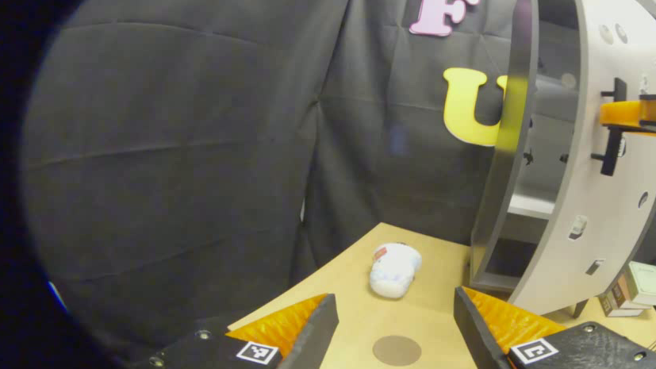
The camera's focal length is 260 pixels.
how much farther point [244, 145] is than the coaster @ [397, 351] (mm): 152
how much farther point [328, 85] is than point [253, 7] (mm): 105
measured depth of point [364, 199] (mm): 335
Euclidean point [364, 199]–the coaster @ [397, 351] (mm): 231
